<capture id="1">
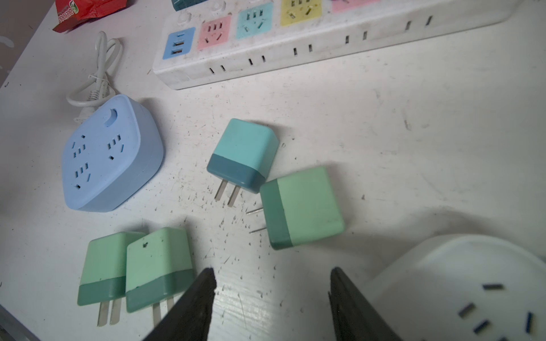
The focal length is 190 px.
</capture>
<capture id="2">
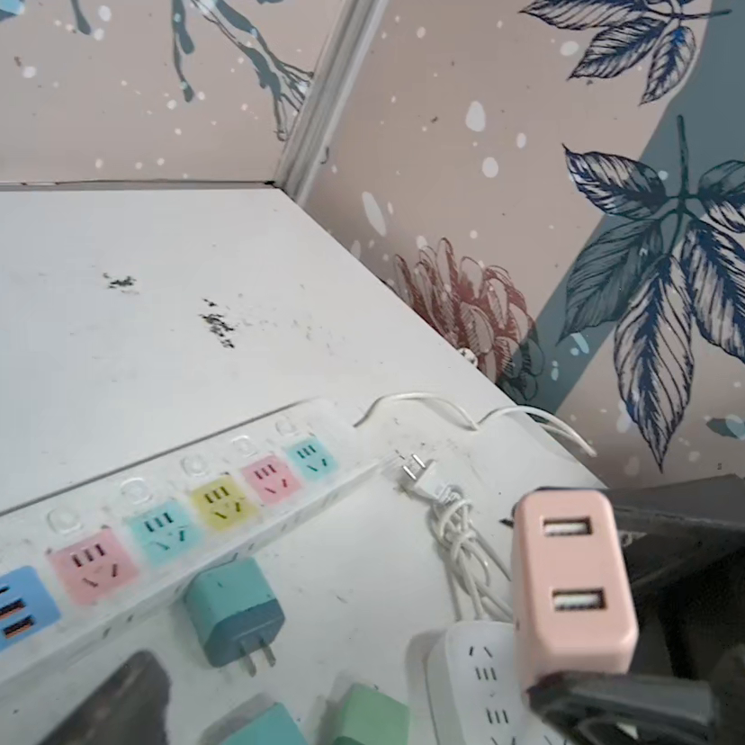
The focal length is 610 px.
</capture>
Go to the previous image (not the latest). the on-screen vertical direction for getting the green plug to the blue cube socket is up
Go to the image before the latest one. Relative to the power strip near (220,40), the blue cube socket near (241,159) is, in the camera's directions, 3 cm right, 11 cm down and 4 cm back.
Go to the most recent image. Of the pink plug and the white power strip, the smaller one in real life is the pink plug.
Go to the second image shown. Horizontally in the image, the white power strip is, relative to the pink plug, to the left.
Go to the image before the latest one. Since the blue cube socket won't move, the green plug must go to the right in the image to meet it.
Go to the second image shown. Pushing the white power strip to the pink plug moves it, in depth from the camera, closer
